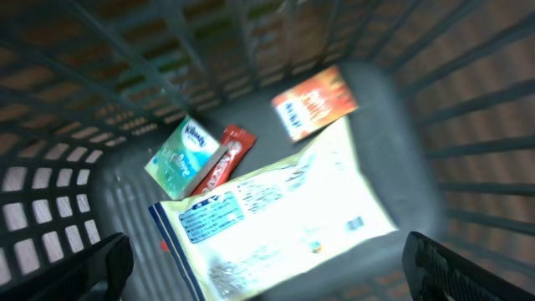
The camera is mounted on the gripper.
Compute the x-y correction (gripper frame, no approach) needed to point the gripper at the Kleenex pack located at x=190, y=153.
To center the Kleenex pack located at x=190, y=153 on the tool axis, the gripper moves 7.9cm left and 5.1cm down.

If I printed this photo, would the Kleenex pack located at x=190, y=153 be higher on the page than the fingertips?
Yes.

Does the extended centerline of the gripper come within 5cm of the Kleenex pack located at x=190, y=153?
no

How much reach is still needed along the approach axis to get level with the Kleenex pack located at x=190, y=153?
The approach depth from the fingertips to the Kleenex pack located at x=190, y=153 is about 17.6cm.

